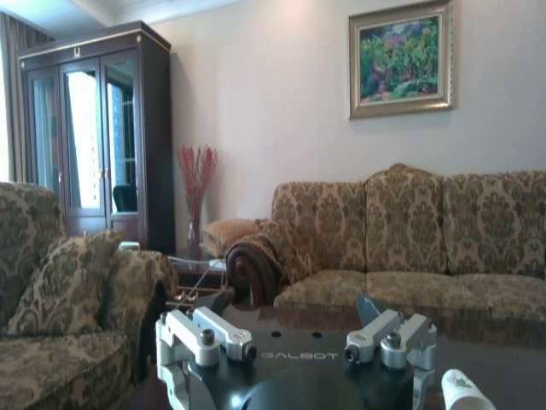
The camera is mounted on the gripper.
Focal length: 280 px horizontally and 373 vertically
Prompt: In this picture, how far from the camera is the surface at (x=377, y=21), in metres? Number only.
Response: 2.32

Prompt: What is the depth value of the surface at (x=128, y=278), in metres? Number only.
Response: 1.31

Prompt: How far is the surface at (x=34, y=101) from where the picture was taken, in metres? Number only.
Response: 2.96

